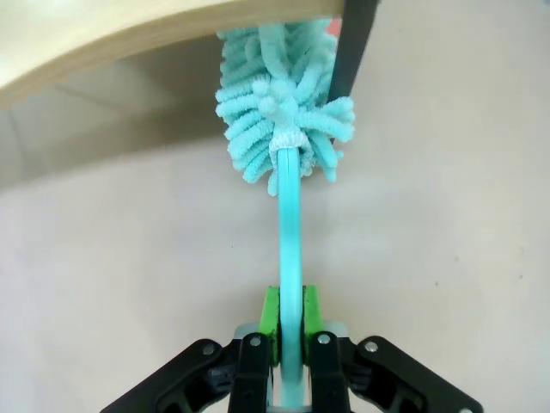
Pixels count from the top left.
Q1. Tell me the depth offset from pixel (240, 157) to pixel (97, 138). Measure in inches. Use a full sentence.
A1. The range offset of pixel (97, 138) beyond pixel (240, 157) is 3.9 in.

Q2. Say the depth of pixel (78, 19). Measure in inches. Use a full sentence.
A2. Pixel (78, 19) appears at a camera distance of 3.0 in.

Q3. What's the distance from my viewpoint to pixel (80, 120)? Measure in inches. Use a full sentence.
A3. The range from the camera to pixel (80, 120) is 9.8 in.

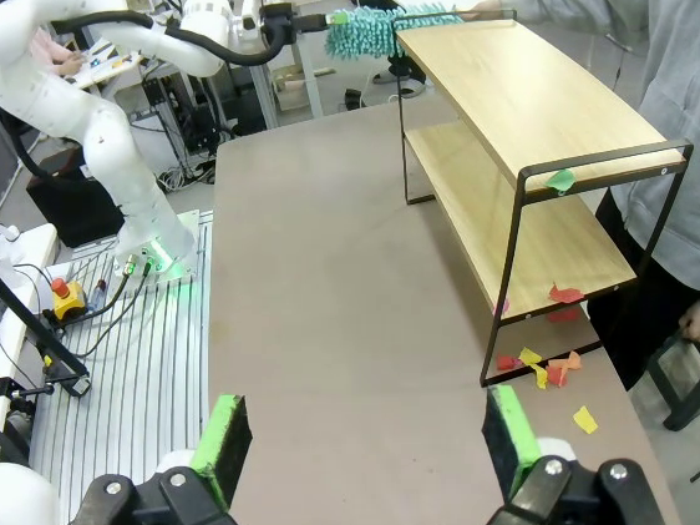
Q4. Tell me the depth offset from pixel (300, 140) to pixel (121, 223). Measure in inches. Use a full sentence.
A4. The range offset of pixel (121, 223) beyond pixel (300, 140) is 49.2 in.

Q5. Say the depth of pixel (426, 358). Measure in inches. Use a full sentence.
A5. Pixel (426, 358) appears at a camera distance of 25.0 in.

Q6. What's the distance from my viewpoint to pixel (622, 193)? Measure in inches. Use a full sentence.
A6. The range from the camera to pixel (622, 193) is 28.2 in.

